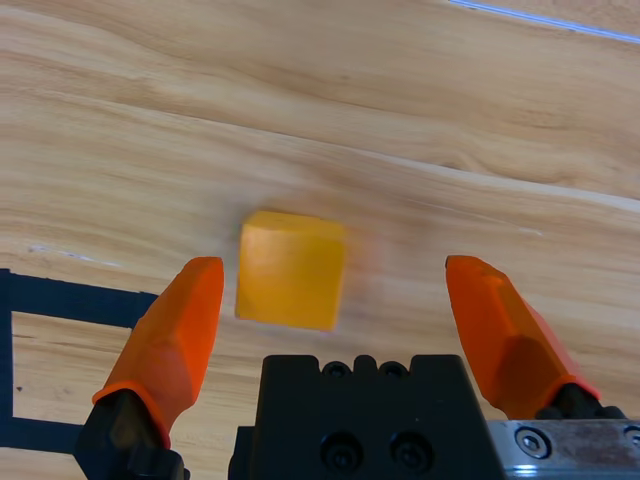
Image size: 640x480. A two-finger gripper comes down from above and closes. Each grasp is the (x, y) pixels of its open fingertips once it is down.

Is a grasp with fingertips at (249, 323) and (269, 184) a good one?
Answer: Yes

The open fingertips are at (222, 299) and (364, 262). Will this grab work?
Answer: Yes

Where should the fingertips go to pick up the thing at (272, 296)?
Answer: [[223, 251], [359, 272]]

